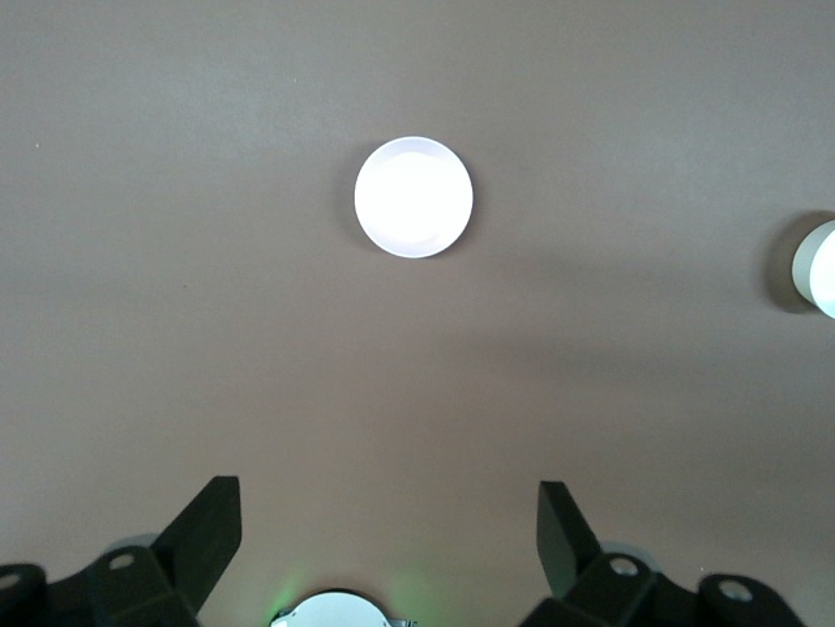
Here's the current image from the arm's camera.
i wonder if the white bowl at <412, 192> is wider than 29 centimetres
no
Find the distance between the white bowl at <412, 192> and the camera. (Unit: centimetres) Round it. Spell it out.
fifty-five centimetres
